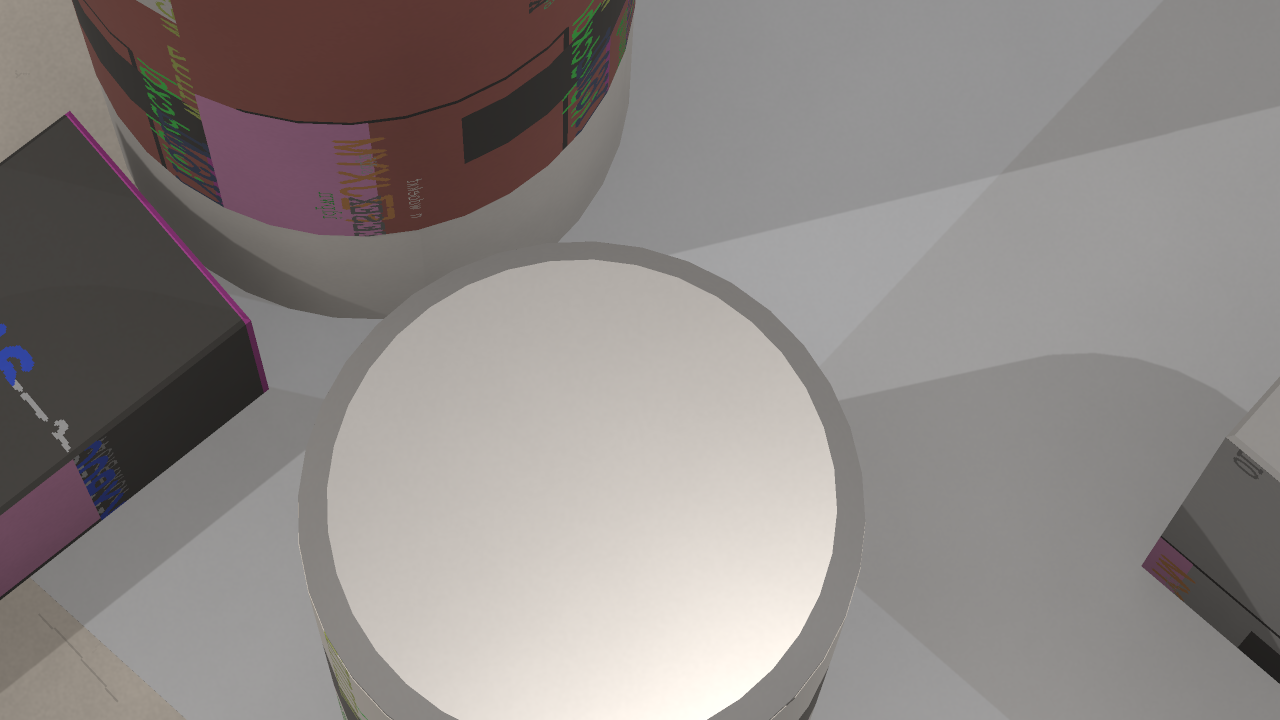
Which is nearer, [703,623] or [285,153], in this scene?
[703,623]

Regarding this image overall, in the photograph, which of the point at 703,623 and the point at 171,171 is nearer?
the point at 703,623

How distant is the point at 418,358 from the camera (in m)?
0.444

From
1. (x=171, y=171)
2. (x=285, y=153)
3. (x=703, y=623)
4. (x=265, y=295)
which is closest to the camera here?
(x=703, y=623)

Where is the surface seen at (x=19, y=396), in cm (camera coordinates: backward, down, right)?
(-51.8, 0.6, -9.5)

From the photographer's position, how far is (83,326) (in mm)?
521

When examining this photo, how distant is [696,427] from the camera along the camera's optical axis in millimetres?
442

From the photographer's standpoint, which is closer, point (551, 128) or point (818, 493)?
point (818, 493)

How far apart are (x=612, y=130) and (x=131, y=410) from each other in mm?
94

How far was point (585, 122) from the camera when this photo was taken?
0.529m

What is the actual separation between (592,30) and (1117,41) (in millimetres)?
121

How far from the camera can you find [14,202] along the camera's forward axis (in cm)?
52.7

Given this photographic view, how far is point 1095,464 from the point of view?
0.557m

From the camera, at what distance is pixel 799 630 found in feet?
1.424

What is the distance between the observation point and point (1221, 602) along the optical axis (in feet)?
1.759

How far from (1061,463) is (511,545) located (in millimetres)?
148

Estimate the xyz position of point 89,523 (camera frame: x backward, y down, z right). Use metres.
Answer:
(-0.546, 0.026, -0.088)

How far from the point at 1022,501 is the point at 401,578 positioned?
0.498ft

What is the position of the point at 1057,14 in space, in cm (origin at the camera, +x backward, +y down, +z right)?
(-58.2, -5.9, 7.2)

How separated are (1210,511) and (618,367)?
112mm

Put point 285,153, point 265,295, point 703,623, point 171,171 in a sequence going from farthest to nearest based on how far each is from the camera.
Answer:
point 265,295 → point 171,171 → point 285,153 → point 703,623

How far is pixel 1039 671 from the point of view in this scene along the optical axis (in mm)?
546
